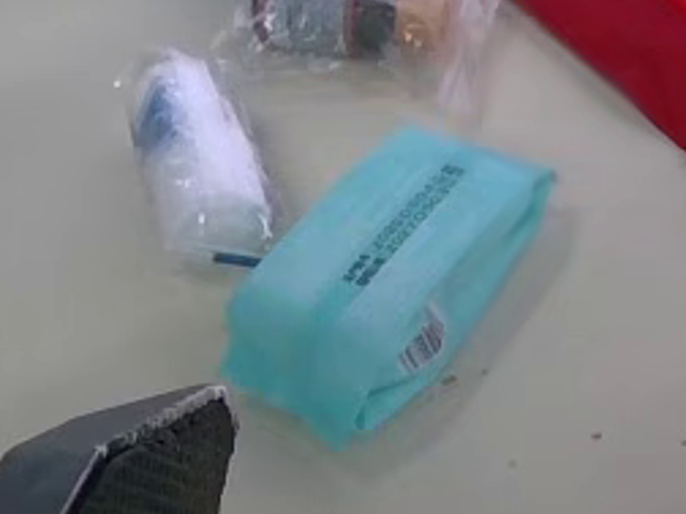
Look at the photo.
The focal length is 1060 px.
### How far should the jaws open to grab the tissue pack at x=387, y=276?
1. 30 mm
2. 50 mm
2

### What's the distance from my viewpoint to the tissue pack at x=387, y=276?
1. 177 mm
2. 252 mm
2

